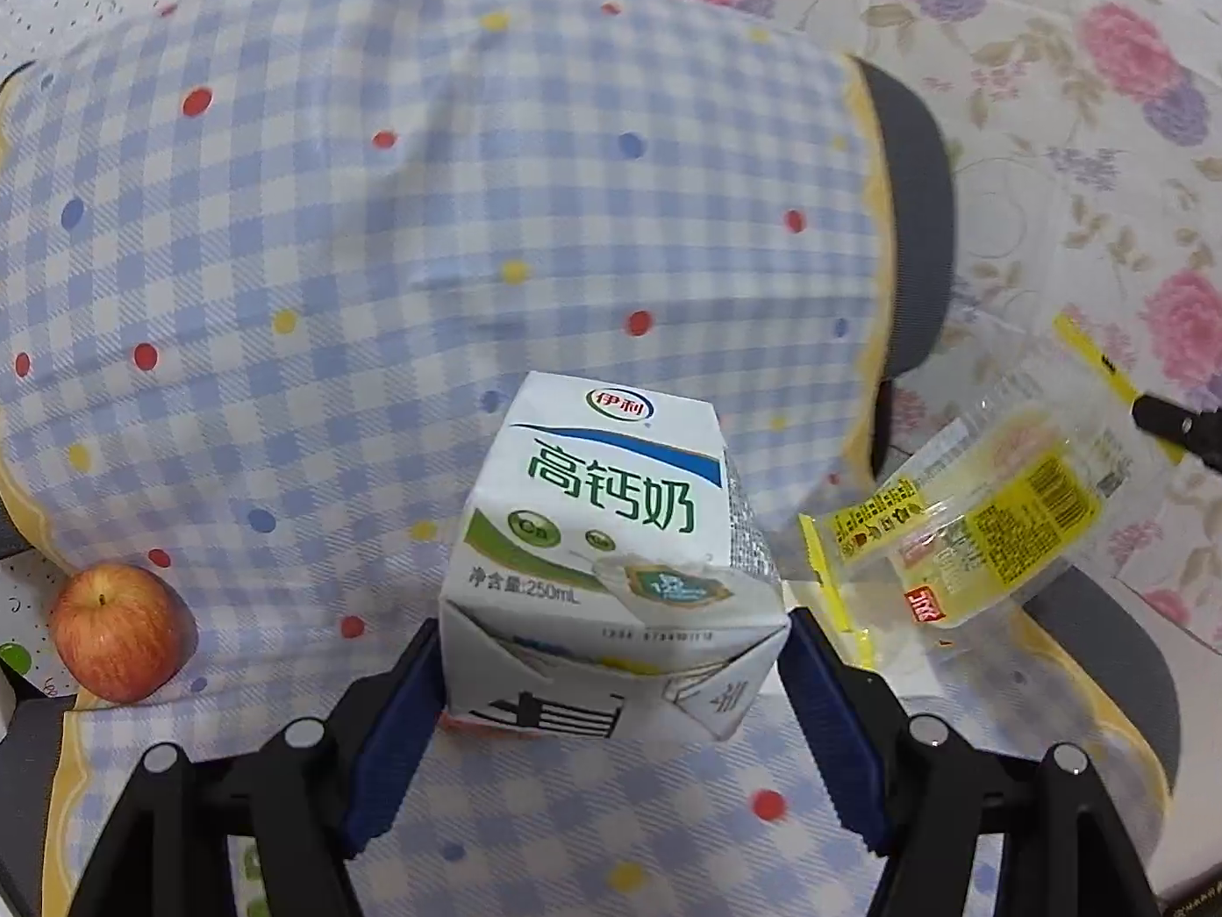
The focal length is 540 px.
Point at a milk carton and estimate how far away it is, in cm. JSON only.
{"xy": [614, 596], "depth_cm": 9.7}
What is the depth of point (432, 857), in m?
0.152
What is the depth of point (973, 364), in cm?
46.1
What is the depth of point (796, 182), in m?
0.286
